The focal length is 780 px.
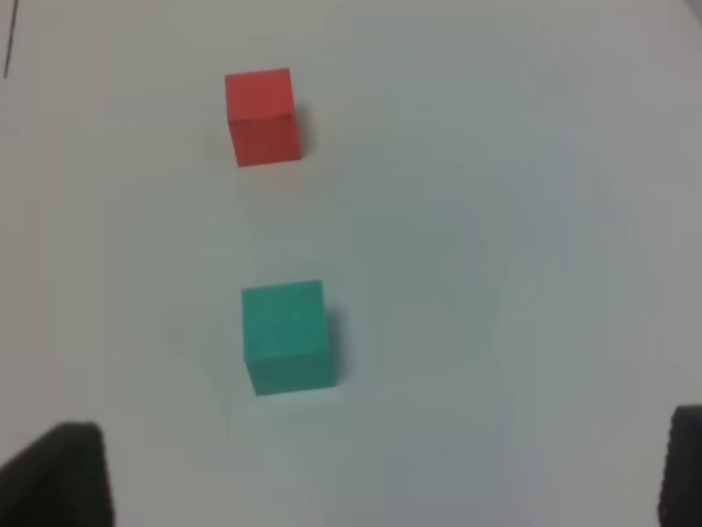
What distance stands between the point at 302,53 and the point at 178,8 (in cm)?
10.7

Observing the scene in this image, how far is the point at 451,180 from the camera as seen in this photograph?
0.480m

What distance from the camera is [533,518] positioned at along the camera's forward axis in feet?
1.160

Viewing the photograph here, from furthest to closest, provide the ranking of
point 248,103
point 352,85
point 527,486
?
point 352,85 > point 248,103 > point 527,486

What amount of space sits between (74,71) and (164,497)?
1.037 feet

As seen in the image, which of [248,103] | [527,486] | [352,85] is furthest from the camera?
[352,85]

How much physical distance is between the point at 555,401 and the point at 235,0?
1.251 ft

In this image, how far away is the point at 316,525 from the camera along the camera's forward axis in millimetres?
351

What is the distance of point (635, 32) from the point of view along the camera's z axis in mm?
567

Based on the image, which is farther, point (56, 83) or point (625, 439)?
point (56, 83)

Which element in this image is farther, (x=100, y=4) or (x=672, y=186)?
(x=100, y=4)

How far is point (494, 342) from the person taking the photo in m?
0.409

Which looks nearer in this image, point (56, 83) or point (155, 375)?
point (155, 375)

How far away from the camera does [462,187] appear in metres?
0.476

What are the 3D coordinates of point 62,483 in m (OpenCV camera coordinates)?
(-0.037, 0.028, 0.103)

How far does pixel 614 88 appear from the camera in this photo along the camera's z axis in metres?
0.531

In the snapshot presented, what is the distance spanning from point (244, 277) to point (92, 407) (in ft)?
0.341

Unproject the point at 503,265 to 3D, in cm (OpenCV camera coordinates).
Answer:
(8.6, 0.1, 44.0)

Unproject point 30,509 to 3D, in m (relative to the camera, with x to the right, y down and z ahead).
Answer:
(-0.038, 0.029, 0.095)

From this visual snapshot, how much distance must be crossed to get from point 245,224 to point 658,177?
25.1cm

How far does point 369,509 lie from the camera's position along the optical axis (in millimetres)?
356

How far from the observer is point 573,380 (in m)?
0.396

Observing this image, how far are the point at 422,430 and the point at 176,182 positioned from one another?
0.706 feet
